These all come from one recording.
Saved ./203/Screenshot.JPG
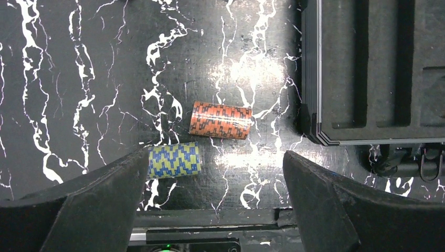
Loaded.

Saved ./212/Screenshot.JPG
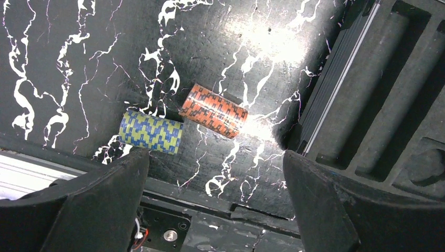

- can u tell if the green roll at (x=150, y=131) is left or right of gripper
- left
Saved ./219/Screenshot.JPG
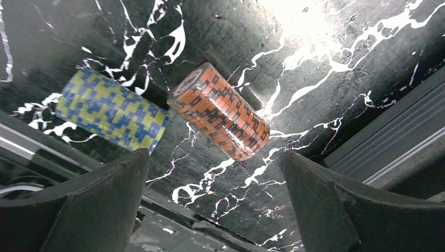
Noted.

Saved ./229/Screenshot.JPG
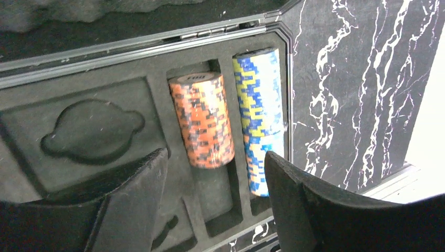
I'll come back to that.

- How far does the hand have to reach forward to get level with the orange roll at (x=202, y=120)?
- 26 millimeters
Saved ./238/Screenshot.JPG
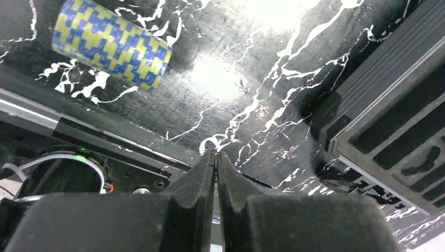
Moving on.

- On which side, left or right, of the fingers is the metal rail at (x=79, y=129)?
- left
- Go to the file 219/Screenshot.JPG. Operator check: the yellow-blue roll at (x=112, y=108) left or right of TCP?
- left
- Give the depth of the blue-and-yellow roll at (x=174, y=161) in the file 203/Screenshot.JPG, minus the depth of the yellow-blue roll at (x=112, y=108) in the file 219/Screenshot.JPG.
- 110 millimeters
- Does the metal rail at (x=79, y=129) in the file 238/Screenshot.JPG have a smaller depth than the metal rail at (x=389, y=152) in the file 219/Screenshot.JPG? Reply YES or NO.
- NO
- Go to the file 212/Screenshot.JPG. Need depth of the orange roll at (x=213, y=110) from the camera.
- 242 millimeters
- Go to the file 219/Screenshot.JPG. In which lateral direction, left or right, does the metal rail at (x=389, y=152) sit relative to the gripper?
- right
